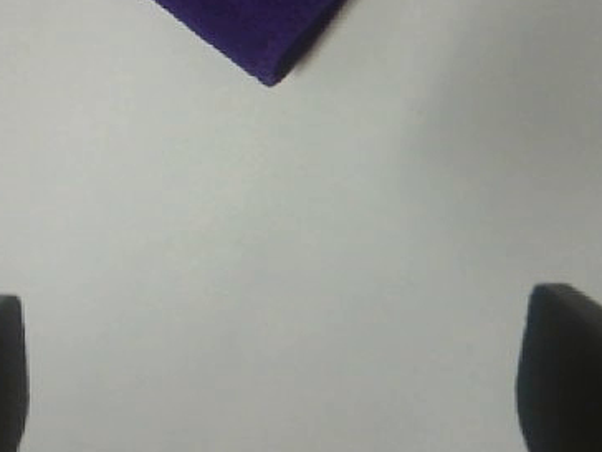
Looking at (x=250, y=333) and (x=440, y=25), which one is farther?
(x=250, y=333)

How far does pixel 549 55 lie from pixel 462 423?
11.8cm

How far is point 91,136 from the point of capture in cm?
27.2

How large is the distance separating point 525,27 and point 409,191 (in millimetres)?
57

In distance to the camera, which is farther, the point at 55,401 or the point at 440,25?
the point at 55,401

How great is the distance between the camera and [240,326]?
28.2cm

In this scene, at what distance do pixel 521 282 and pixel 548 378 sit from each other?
0.133 m

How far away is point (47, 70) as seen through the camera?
26.8 cm

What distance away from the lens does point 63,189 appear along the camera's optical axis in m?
0.284

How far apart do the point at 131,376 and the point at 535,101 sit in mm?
172

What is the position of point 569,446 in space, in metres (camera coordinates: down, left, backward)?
(0.027, -0.034, -0.110)

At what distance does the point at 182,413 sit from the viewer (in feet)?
0.995

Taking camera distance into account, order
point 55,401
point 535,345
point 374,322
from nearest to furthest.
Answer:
1. point 535,345
2. point 374,322
3. point 55,401

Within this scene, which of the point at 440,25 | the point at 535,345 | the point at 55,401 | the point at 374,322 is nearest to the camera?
the point at 535,345

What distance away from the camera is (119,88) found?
0.859ft

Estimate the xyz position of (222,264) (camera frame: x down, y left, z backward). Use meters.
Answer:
(0.012, 0.026, -0.275)

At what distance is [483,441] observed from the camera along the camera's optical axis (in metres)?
0.268

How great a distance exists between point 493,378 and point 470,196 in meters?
0.058

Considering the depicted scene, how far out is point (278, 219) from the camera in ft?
0.860

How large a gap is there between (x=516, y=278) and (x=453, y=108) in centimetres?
5.3

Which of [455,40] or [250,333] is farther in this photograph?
[250,333]

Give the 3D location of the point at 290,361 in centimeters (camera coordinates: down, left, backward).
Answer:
(4.4, 0.4, -28.1)

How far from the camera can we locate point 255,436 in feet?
0.972
